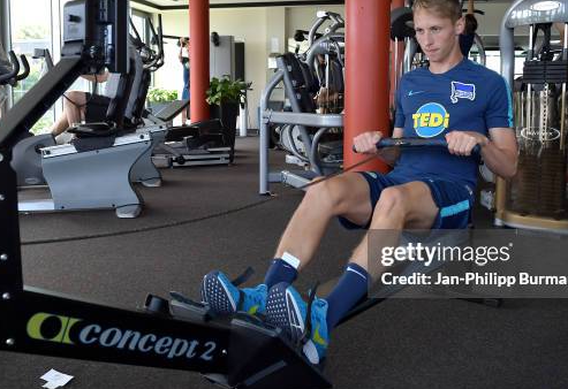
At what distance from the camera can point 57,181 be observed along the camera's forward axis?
4.30 m

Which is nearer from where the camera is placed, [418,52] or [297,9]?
[418,52]

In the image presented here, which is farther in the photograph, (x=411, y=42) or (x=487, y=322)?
(x=411, y=42)

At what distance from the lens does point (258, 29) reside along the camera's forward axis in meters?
14.2

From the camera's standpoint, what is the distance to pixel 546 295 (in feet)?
8.69

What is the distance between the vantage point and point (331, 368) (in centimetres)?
192

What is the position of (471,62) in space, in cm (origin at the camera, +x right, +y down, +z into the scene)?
(63, -44, 218)

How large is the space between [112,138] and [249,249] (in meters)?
1.43

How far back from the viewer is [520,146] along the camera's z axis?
3.53 metres

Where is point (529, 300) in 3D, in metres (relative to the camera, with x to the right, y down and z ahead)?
(0.97, 0.42, 2.56)

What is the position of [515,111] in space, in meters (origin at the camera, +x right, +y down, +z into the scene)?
(1.27, -0.46, 3.56)

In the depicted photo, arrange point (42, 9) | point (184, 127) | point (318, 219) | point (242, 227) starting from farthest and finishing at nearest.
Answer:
1. point (42, 9)
2. point (184, 127)
3. point (242, 227)
4. point (318, 219)

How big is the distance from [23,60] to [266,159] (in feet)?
6.35

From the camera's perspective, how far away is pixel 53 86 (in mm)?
1435

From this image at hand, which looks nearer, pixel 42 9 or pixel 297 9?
pixel 42 9

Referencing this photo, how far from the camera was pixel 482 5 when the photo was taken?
43.5 ft

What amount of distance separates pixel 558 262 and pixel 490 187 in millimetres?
2360

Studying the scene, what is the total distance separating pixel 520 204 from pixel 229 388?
7.95ft

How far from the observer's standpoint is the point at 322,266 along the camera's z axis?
3.06 m

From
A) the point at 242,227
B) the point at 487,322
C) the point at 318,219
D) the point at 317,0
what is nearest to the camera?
the point at 318,219

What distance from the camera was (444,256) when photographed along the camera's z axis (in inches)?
75.9

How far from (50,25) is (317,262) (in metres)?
8.99

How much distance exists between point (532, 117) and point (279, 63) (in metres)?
1.98
